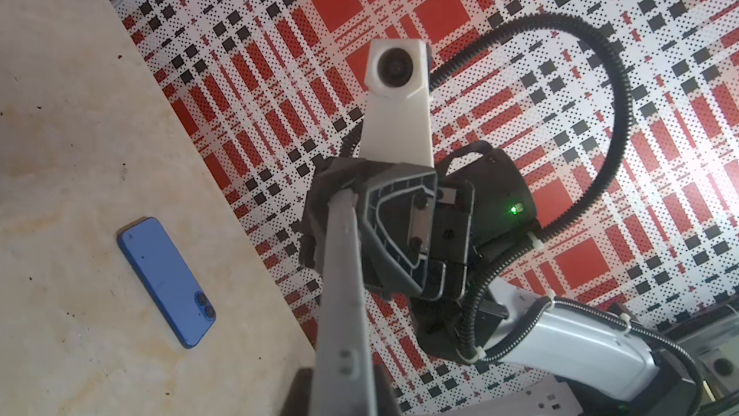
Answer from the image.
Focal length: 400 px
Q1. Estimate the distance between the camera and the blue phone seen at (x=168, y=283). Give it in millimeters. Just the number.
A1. 463

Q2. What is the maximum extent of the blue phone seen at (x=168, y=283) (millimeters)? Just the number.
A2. 150

